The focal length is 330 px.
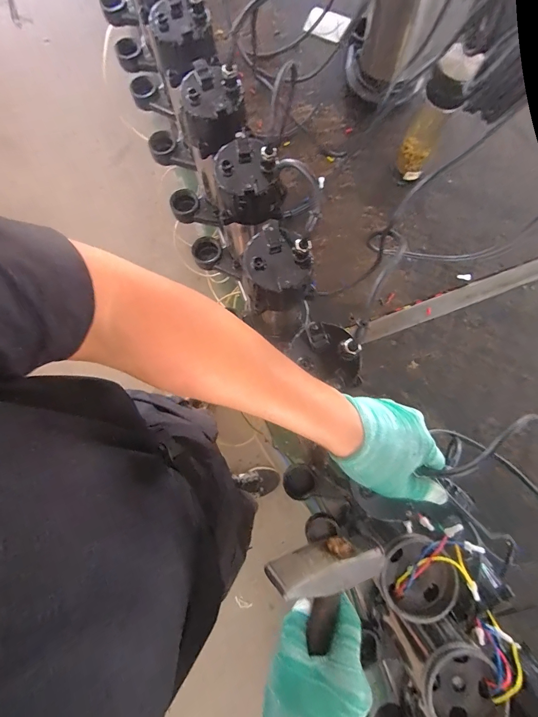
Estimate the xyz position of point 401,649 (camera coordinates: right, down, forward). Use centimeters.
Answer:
(20.1, 44.0, 50.3)

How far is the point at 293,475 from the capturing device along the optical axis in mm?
574

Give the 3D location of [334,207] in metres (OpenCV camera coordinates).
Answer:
(0.131, -0.302, 0.663)

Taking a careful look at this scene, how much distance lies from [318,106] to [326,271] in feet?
1.201

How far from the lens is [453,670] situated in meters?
0.387

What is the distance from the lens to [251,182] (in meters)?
0.425

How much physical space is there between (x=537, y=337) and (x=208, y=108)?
669 mm

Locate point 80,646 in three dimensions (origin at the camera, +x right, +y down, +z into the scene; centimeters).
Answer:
(-9.7, 14.8, 17.1)

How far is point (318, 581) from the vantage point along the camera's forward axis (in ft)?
0.936

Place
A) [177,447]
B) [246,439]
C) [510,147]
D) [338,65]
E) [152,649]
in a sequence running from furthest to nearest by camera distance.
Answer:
[246,439]
[338,65]
[510,147]
[177,447]
[152,649]

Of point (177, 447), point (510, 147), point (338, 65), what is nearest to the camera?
point (177, 447)

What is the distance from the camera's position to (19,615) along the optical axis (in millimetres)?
146

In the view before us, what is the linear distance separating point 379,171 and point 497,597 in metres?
0.738

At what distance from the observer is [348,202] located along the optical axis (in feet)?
2.200

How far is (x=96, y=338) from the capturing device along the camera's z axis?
236mm

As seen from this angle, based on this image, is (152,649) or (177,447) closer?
(152,649)

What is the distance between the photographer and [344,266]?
64.8 cm

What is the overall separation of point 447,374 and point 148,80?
0.848m

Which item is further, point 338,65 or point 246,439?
point 246,439

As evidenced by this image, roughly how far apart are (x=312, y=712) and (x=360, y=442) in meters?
0.226

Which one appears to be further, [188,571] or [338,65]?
[338,65]

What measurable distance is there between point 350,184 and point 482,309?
35.7 cm

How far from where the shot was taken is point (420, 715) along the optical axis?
0.489 m
